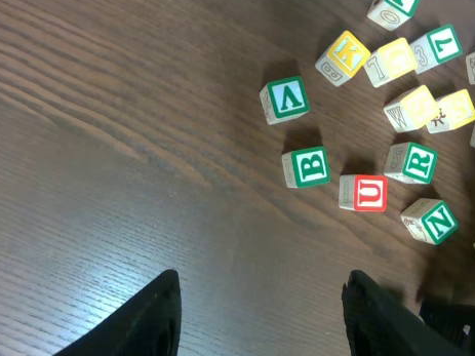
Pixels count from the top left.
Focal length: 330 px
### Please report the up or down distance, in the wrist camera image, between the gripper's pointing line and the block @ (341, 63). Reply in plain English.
That's 3.1 centimeters up, gripper frame.

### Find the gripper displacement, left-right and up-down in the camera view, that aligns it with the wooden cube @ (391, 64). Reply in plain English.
11.3 centimeters right and 3.0 centimeters up to line up with the wooden cube @ (391, 64).

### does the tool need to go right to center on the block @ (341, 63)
Yes.

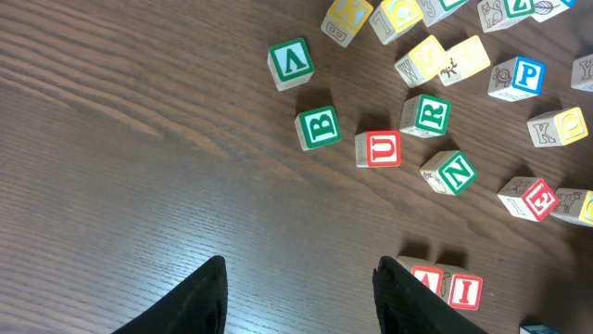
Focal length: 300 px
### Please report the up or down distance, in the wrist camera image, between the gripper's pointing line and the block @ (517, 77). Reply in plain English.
That's 2.6 centimeters up, gripper frame.

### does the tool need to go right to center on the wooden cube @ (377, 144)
Yes.

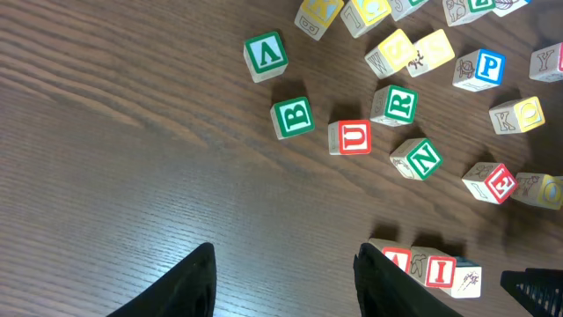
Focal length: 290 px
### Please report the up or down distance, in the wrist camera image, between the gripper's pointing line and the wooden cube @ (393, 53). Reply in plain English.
That's 4.4 centimeters up, gripper frame.

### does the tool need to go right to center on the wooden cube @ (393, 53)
Yes.

